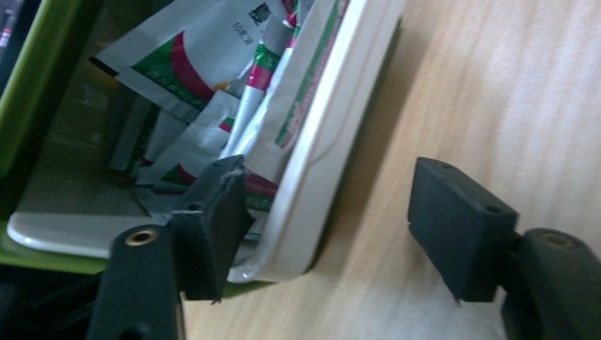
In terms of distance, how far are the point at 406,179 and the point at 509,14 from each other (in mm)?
79

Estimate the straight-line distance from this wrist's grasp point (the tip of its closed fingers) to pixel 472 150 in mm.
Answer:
60

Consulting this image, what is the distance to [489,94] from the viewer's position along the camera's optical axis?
0.399 feet

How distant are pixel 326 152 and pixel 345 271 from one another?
65mm

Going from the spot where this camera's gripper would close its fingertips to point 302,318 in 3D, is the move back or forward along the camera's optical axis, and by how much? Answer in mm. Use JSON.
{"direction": "forward", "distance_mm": 43}

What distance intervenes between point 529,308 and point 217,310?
0.196 meters

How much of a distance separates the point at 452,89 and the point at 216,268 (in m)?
0.121

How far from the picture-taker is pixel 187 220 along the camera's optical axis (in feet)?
0.225

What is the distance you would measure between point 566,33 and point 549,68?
0.014m

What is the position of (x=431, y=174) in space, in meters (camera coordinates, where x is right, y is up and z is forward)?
(0.038, -0.001, 0.089)

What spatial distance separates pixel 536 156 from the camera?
104 millimetres

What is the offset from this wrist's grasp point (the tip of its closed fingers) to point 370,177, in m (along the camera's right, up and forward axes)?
(0.025, 0.004, 0.039)

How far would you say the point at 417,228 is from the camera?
99mm

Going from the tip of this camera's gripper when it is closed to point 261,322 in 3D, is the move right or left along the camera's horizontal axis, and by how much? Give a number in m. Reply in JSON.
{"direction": "left", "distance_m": 0.032}

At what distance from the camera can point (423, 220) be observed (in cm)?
9.5

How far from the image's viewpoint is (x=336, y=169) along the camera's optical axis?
11.9 cm

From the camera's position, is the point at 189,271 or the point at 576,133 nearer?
the point at 189,271

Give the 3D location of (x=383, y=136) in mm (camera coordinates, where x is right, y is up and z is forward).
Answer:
(41, 17, 154)

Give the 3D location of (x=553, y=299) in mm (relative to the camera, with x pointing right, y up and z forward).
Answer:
(42, -22, 51)

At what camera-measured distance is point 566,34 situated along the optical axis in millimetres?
109

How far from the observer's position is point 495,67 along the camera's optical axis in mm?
123

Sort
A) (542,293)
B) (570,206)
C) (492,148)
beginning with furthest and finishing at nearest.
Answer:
(492,148) → (570,206) → (542,293)

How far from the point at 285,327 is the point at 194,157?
0.351ft

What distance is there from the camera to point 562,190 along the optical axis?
3.80 inches

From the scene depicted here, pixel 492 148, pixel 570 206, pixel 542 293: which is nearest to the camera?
pixel 542 293

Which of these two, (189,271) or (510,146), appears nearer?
(189,271)
